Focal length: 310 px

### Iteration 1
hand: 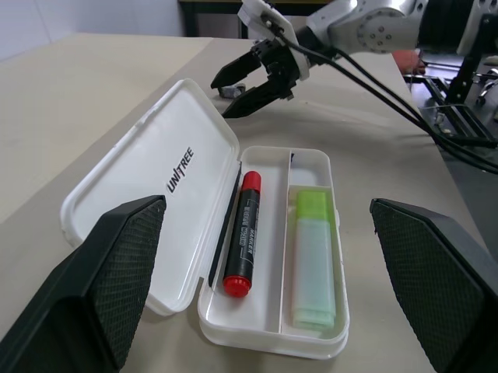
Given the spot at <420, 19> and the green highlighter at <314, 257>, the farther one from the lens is the spot at <420, 19>.
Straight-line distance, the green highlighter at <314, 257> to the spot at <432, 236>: 13.3cm.

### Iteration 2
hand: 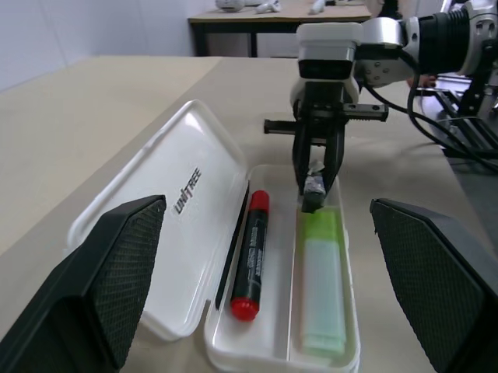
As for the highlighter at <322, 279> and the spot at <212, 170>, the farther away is the spot at <212, 170>.
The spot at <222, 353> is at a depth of 16.5cm.
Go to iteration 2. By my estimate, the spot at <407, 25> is 26.8cm from the camera.

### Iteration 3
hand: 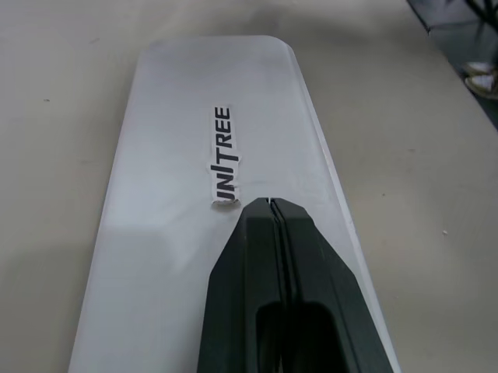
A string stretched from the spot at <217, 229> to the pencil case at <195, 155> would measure 3.1cm.
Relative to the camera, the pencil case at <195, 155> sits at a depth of 11.4cm.
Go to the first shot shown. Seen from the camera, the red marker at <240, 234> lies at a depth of 20.9cm.
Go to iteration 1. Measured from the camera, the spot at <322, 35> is 33.7cm away.
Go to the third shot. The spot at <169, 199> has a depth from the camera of 10.3cm.
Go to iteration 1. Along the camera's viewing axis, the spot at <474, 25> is 28.1cm out.
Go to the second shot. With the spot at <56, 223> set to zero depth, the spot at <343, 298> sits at -8.5cm.
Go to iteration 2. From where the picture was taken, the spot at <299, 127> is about 25.7cm away.
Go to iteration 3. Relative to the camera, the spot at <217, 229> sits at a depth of 9.8cm.
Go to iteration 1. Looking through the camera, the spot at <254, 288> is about 19.6cm away.
